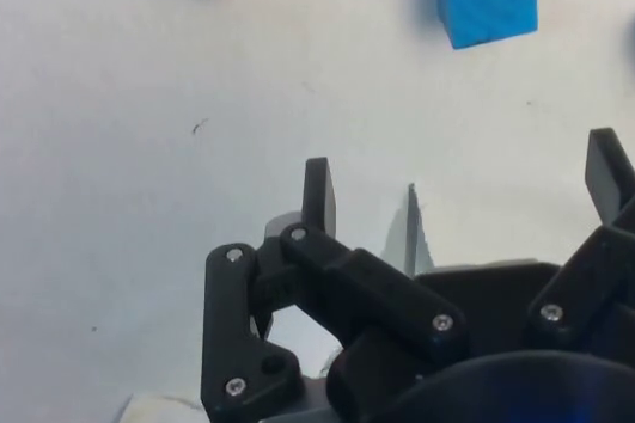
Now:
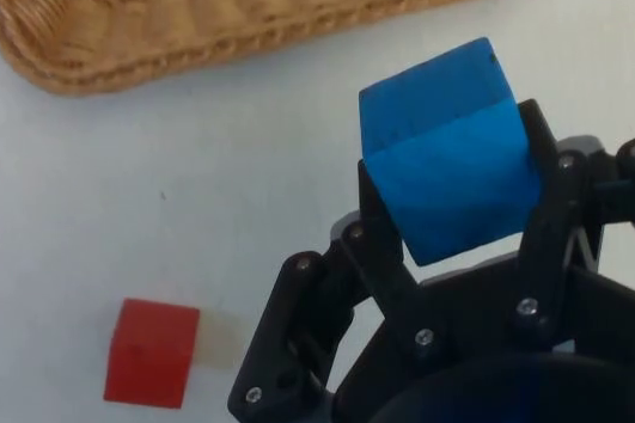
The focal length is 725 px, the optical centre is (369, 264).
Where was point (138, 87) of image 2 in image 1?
out of view
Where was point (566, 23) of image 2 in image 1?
out of view
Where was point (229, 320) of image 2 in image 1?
out of view
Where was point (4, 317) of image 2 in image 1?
out of view
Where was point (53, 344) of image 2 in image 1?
out of view
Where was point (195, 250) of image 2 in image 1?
out of view
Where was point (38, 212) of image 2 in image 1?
out of view
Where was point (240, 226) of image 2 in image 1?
out of view
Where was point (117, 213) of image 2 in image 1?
out of view
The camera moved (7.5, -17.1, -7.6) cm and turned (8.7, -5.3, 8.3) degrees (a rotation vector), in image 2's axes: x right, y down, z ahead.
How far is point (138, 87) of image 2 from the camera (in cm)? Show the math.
Same point in image 1: out of view, so can't triangulate
Estimated depth ≈ 42.1 cm
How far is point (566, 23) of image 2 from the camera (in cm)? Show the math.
Same point in image 1: out of view, so can't triangulate
Estimated depth ≈ 42.4 cm
